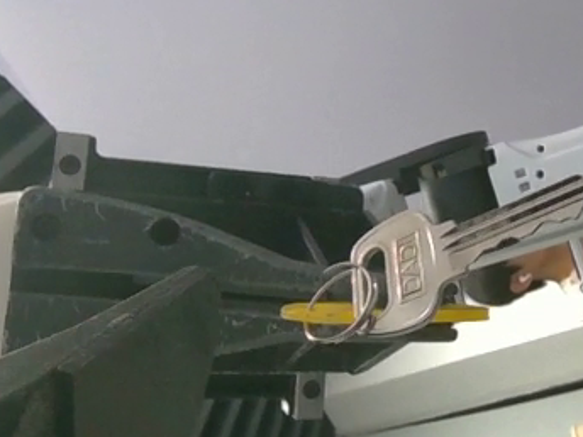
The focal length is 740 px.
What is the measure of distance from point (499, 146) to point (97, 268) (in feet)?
1.227

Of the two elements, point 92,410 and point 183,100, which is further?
point 183,100

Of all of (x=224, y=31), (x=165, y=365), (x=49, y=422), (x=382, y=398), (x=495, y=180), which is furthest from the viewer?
(x=382, y=398)

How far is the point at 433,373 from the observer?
143.99 inches

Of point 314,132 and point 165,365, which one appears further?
point 314,132

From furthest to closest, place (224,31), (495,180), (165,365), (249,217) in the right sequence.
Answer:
(224,31) > (495,180) > (249,217) > (165,365)

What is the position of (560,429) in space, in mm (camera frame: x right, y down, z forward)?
(1229, 971, 3264)

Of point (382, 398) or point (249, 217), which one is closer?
point (249, 217)

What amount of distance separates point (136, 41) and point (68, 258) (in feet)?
2.274

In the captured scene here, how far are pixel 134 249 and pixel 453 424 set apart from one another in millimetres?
3715

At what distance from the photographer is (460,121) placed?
0.831 meters

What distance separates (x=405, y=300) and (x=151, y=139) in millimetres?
820

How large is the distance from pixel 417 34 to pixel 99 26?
1.178ft

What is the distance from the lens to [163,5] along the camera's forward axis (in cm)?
83.1

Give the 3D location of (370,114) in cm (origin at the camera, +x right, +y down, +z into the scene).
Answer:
(9.4, -12.2, 85.4)

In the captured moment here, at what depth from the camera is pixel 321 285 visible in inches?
7.06

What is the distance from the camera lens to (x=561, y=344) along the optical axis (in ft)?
11.068

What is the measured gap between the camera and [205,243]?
0.203 m

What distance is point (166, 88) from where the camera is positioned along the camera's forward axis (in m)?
0.897

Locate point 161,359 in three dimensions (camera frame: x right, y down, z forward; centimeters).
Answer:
(-1.8, 2.1, 11.7)

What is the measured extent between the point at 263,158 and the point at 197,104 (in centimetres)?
10.2

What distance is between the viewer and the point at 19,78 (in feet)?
3.078

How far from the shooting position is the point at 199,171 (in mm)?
245
